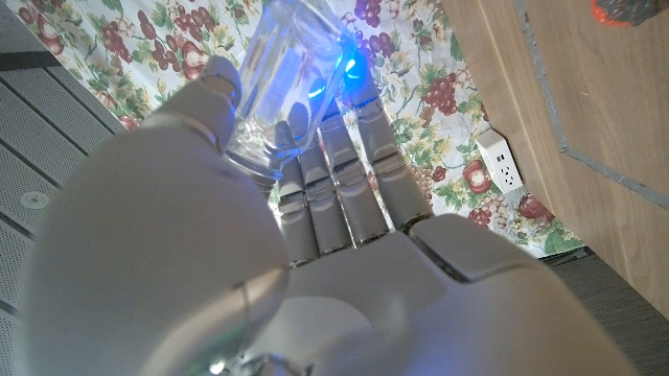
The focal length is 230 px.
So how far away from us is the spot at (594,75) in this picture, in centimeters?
22.8 centimeters
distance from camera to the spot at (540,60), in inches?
11.3 inches
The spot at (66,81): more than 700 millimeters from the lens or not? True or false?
True
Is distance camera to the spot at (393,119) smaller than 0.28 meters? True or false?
False
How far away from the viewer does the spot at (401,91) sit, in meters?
0.564 meters
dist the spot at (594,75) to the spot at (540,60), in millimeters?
75 millimeters
